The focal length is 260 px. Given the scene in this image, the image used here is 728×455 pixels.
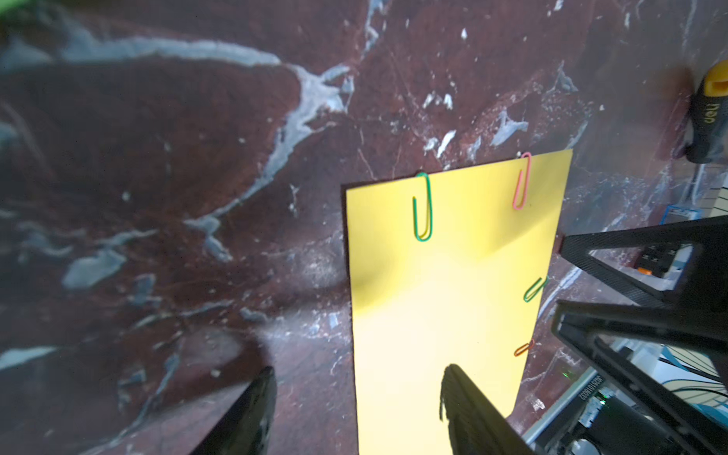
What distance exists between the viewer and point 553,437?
31.0 cm

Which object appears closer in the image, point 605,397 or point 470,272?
point 470,272

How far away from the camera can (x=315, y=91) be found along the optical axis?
0.08 m

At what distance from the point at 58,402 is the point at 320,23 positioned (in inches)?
4.79

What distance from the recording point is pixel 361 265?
0.11m

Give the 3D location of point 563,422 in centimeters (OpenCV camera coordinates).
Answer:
(23.6, 21.6, 31.4)

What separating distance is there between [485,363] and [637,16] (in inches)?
8.37

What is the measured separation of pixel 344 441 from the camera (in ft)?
0.45

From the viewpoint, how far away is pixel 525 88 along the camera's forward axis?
0.398ft

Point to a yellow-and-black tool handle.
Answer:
(712,111)

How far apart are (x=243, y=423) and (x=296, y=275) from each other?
4.2 cm

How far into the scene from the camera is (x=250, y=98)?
71 mm

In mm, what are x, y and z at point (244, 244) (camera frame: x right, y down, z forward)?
(-37, 5, 82)

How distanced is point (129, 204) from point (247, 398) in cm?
5.9

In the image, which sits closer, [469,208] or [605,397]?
[469,208]

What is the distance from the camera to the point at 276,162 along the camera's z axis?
0.259 feet

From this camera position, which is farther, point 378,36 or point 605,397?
point 605,397

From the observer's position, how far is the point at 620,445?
29.7 cm

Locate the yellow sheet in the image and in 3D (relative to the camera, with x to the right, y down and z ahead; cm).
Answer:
(440, 302), at (4.0, 3.7, 13.9)
